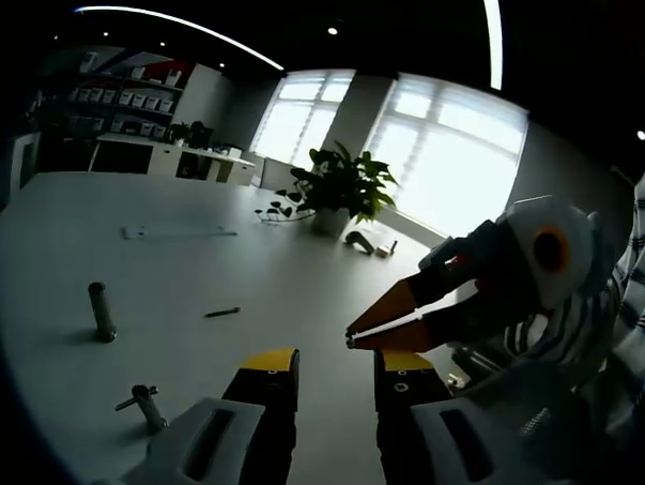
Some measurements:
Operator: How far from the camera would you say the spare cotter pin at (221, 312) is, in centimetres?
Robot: 28.1 centimetres
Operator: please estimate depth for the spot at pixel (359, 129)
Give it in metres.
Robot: 2.534 metres
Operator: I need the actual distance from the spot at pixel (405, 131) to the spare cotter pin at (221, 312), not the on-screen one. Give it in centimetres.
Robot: 272.5 centimetres
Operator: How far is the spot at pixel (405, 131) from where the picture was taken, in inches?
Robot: 91.5 inches
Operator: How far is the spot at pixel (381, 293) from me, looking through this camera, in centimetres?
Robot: 54.1 centimetres
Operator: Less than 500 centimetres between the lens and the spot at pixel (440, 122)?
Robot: Yes
